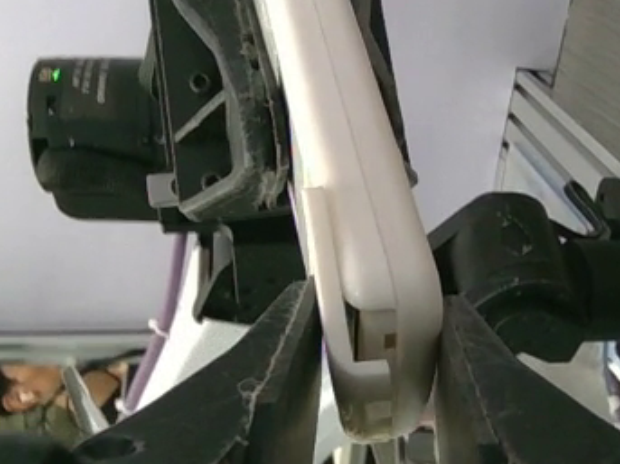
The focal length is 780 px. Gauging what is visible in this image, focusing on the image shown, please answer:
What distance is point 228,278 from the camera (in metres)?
0.37

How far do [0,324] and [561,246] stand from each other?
0.58 metres

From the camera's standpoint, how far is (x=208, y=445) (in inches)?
3.01

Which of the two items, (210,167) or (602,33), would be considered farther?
(602,33)

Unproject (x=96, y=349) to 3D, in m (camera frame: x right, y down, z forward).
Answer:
(-0.205, 0.114, 0.792)

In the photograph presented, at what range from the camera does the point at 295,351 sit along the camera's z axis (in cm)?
10.9

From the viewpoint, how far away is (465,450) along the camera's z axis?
8.1cm

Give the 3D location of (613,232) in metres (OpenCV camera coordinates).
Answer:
(0.206, 0.000, 0.510)

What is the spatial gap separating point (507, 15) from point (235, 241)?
0.45 meters

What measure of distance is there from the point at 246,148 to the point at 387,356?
7.5 centimetres

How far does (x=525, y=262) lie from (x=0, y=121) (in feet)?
1.61

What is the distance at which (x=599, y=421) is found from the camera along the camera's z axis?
8.0cm

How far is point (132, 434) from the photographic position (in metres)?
0.08

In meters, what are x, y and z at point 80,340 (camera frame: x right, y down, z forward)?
(-0.220, 0.105, 0.790)

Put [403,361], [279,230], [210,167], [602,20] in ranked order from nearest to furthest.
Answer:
[403,361] < [210,167] < [279,230] < [602,20]

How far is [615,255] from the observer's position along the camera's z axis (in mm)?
437

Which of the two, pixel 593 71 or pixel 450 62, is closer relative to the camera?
pixel 593 71

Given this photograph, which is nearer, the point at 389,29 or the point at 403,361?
the point at 403,361

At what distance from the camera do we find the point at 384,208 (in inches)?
4.99

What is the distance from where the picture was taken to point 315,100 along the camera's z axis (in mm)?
141

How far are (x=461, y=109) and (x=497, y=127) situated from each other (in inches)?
1.72

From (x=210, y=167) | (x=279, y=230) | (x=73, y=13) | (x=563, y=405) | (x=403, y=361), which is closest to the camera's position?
(x=563, y=405)

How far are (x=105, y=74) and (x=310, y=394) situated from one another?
0.24 meters
